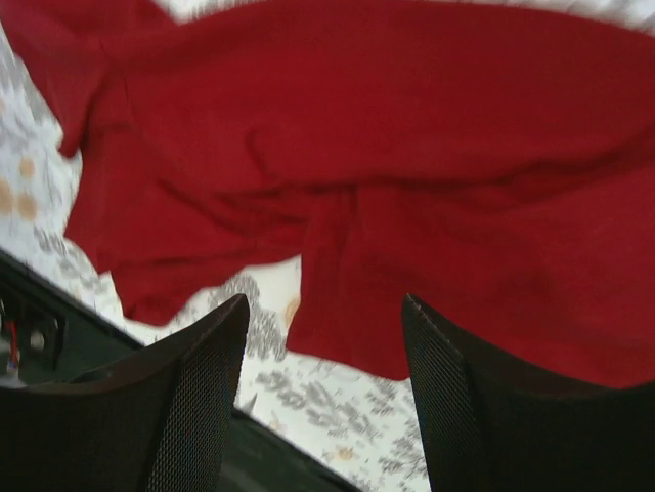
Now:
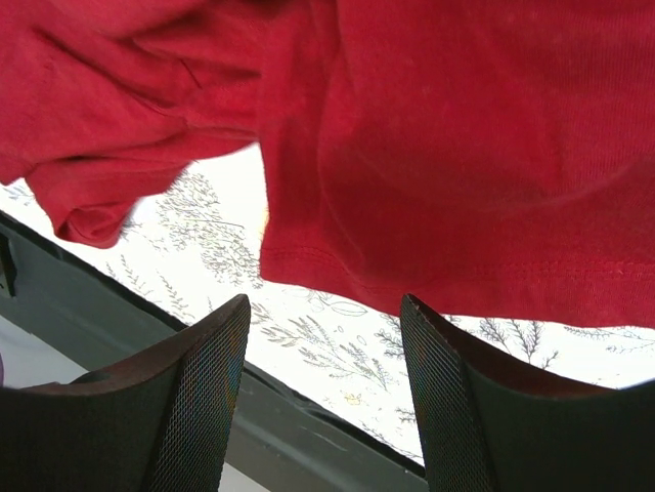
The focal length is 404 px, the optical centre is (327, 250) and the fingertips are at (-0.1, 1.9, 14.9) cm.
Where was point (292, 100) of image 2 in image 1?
[325, 238]
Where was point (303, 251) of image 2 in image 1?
[320, 330]
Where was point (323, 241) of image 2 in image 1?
[333, 323]
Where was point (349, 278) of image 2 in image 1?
[350, 349]
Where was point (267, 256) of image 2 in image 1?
[294, 332]
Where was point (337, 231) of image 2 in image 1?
[344, 316]
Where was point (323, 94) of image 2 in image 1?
[345, 237]
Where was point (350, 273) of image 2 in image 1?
[351, 346]
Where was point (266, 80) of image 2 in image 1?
[311, 225]
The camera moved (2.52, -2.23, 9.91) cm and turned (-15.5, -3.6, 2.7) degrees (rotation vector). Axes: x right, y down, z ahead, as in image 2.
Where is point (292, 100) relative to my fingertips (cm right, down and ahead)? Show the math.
In image 1: (325, 238)
Lens distortion: small
Without the rotation = (325, 238) rotated by (15.5, 3.6, -2.7) degrees = (348, 124)
Parallax in x = 348 − 292 = 56 px
Pixels from centre = 348 − 327 = 21 px
Depth = (focal length × move right − pixels from centre × move ahead) ÷ parallax = (404 × 2.52 − 21 × 9.91) ÷ 56 = (1018.08 − 208.11) ÷ 56 = 809.97 ÷ 56 = 14.5 cm
Right of the camera = (x − centre x) × depth ÷ focal length = (292 − 327) × 14.5 ÷ 404 = -1.3 cm
Down from the camera = (y − centre y) × depth ÷ focal length = (100 − 250) × 14.5 ÷ 404 = -5.4 cm
From the fingertips = (right, down, depth) − fingertips = (-1.3, -5.4, 14.5) − (-0.1, 1.9, 14.9) = (-1.2, -7.3, -0.4) cm
Between the fingers? no
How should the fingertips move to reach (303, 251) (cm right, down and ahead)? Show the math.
In image 1: (320, 330)
Lens distortion: small
Without the rotation = (320, 330) rotated by (15.5, 3.6, -2.7) degrees = (347, 219)
Parallax in x = 347 − 303 = 44 px
Pixels from centre = 347 − 327 = 20 px
Depth = (focal length × move right − pixels from centre × move ahead) ÷ parallax = (404 × 2.52 − 20 × 9.91) ÷ 44 = (1018.08 − 198.2) ÷ 44 = 819.88 ÷ 44 = 18.6 cm
Right of the camera = (x − centre x) × depth ÷ focal length = (303 − 327) × 18.6 ÷ 404 = -1.1 cm
Down from the camera = (y − centre y) × depth ÷ focal length = (251 − 250) × 18.6 ÷ 404 = 0.0 cm
From the fingertips = (right, down, depth) − fingertips = (-1.1, 0.0, 18.6) − (-0.1, 1.9, 14.9) = (-1.0, -1.9, 3.7) cm
Between the fingers? no
